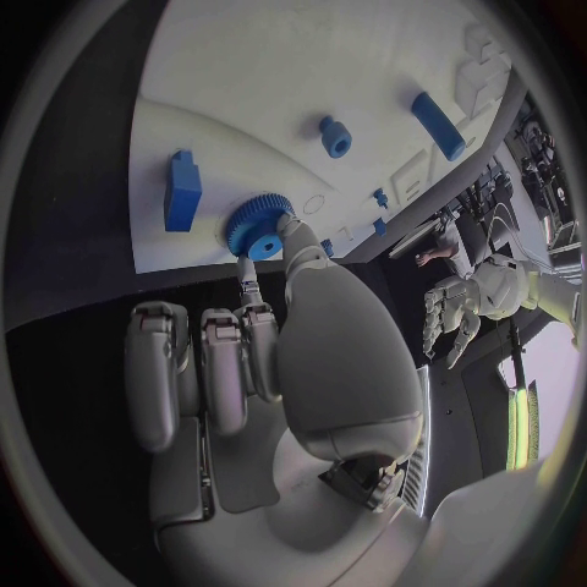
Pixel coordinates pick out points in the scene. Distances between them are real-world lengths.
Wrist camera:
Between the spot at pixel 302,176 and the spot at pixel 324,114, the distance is 48 millimeters.
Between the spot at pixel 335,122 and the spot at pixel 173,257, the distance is 138 millimeters.
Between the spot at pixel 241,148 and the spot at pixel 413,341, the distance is 2945 millimeters.
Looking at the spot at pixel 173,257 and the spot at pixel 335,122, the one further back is the spot at pixel 173,257.
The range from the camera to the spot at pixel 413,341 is 2124 millimeters.
